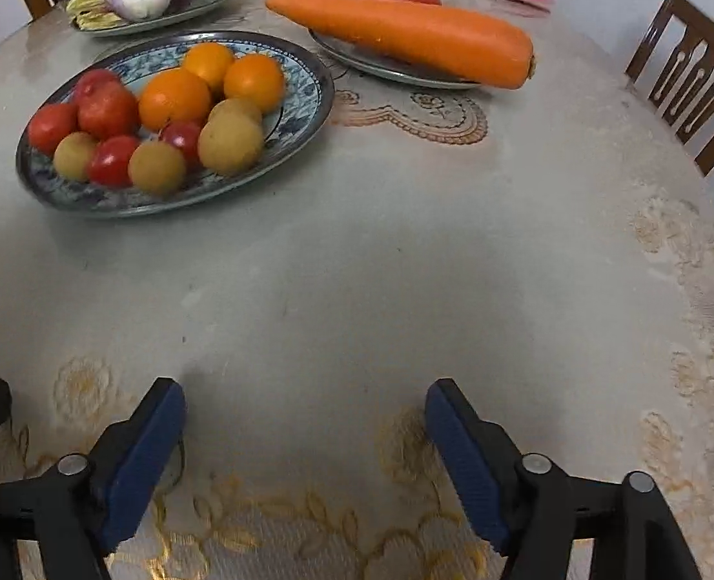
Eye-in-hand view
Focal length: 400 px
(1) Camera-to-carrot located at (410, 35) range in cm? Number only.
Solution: 19.7
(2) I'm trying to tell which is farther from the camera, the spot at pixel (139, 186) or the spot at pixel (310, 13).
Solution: spot at pixel (310, 13)
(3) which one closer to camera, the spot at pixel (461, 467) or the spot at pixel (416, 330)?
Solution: spot at pixel (461, 467)
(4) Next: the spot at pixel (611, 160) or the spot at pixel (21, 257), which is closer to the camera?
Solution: spot at pixel (21, 257)
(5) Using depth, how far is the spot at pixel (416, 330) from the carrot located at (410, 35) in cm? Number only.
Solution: 17.1
